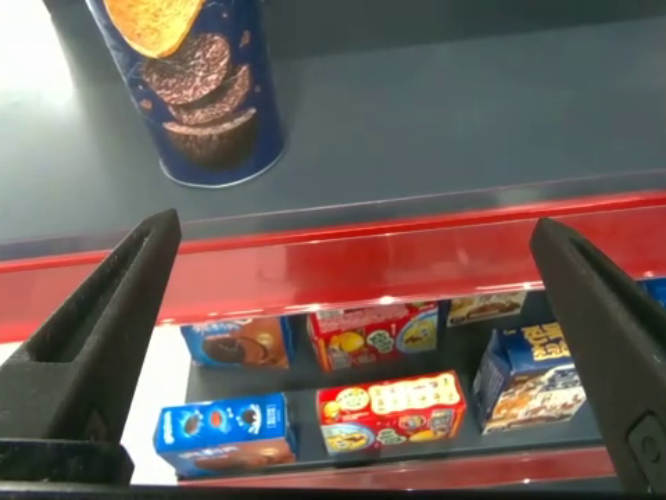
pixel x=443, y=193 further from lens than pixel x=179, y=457 no
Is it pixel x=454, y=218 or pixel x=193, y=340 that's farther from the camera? pixel x=193, y=340
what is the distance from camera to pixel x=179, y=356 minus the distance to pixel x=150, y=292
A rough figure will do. 52 cm
